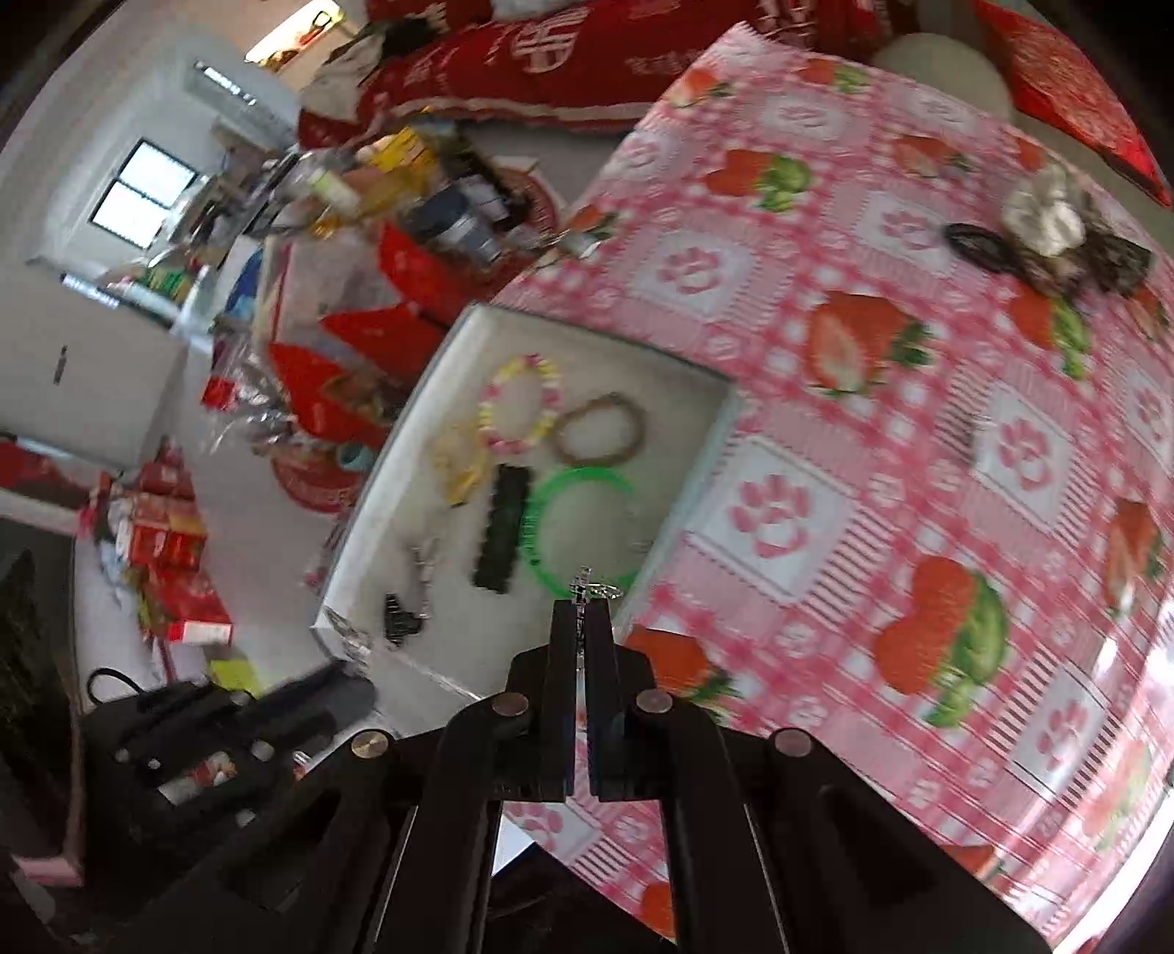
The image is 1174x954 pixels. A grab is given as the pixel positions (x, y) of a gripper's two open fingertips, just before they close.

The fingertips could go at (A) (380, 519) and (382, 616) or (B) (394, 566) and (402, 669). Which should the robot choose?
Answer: B

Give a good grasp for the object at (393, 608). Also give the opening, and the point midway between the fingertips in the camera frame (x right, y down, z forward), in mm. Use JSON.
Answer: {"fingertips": [[382, 649], [432, 600]], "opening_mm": 66, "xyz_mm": [-123, 91, 304]}

